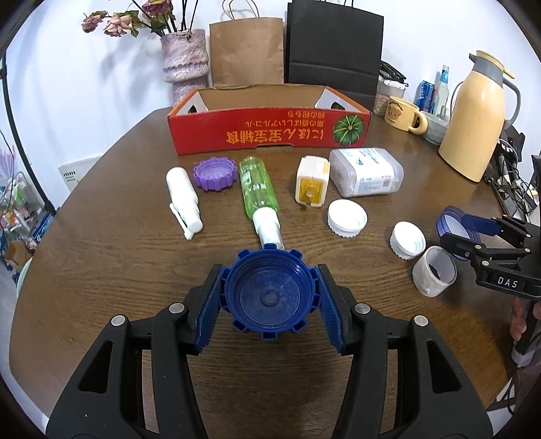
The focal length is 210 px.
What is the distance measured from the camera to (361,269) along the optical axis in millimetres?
170

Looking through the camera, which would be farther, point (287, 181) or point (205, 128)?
point (205, 128)

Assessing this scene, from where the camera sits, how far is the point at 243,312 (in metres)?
0.102

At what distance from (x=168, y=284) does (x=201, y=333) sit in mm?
110

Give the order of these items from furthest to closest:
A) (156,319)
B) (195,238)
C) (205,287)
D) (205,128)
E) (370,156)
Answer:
(205,128), (370,156), (195,238), (205,287), (156,319)

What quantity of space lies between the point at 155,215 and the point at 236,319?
0.564ft

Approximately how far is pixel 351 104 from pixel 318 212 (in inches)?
10.41

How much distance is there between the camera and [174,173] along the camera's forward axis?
22.3 cm

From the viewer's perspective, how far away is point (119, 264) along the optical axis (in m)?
0.166

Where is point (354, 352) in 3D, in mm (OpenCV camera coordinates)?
(32, 51, 60)

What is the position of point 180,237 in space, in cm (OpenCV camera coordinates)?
(-8.8, 2.3, 19.3)

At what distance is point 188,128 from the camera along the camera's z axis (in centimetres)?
27.4

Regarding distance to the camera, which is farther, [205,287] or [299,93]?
[299,93]

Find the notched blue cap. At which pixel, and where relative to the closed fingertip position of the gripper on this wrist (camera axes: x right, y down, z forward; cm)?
[268, 293], offset (0.0, 1.1, -1.8)

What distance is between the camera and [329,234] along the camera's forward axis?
0.654 ft

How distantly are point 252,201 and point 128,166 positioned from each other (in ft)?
0.856

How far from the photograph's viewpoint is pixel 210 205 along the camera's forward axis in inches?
8.92

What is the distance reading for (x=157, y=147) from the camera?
0.339 m
